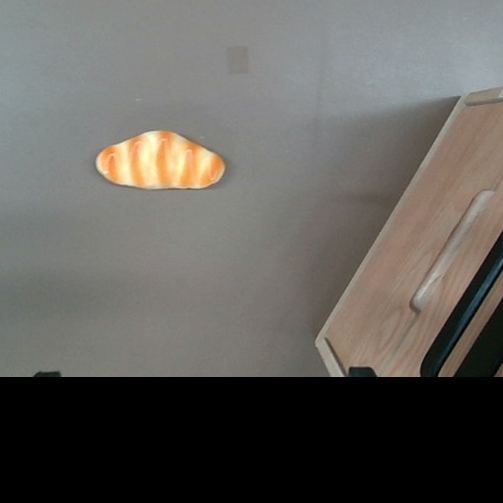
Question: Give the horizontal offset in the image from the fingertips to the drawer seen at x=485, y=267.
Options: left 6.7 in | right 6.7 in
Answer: right 6.7 in

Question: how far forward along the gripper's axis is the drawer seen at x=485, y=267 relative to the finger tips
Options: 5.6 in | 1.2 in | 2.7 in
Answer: 5.6 in

